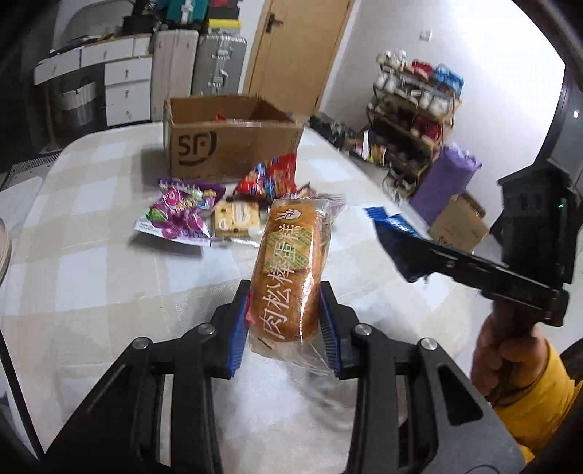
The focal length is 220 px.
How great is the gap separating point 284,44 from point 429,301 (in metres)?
2.429

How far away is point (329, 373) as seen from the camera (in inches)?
7.28

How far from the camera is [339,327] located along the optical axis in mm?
79

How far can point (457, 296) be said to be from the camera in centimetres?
29.8

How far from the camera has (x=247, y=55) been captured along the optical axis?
5.448ft

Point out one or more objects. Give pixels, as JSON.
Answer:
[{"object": "checked table", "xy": [91, 276]}]

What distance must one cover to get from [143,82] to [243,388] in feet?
5.775

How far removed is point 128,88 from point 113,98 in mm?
141

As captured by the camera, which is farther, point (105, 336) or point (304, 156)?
point (304, 156)

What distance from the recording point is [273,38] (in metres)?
1.604

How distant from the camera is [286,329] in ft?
0.317

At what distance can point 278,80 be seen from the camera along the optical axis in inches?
78.93

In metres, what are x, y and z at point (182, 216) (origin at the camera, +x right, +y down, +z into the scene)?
(-0.121, -0.015, 0.248)

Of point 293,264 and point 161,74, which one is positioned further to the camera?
point 161,74

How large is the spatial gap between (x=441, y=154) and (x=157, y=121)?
2088mm

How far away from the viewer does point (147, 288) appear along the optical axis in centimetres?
20.2

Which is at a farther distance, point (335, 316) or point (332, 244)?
point (332, 244)

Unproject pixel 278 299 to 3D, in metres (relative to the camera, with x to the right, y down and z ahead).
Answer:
(-0.003, 0.034, 0.103)
